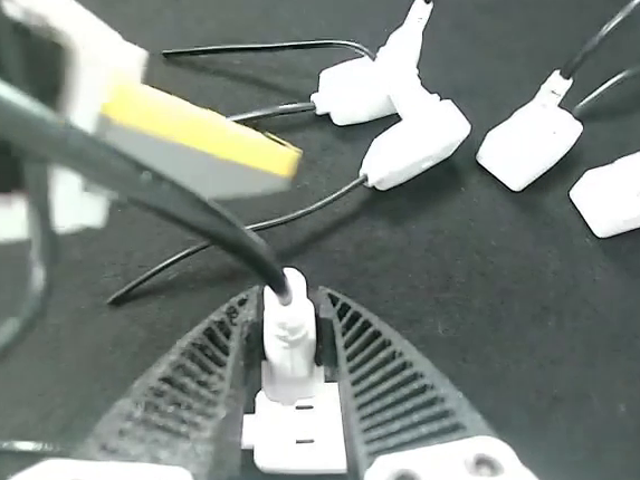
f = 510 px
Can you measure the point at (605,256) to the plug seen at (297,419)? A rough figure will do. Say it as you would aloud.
Six inches
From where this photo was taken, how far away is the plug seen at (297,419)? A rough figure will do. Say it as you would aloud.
Seven inches
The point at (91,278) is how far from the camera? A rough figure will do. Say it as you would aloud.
Nine inches
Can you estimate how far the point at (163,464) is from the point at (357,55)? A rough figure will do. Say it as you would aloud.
Ten inches
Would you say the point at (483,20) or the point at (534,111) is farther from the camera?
The point at (483,20)
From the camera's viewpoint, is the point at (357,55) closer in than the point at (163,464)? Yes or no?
No
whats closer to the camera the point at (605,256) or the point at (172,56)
The point at (605,256)
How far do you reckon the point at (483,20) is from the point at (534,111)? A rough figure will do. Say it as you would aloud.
Five inches
